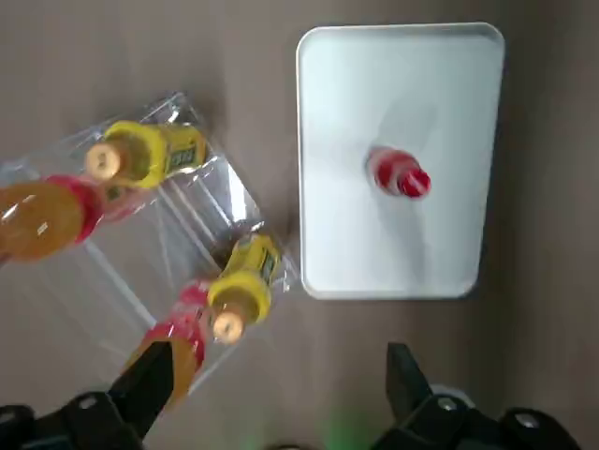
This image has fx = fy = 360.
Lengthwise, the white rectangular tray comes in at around 393 mm.
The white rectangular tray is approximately 275 mm in width.
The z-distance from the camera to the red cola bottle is 365 mm.
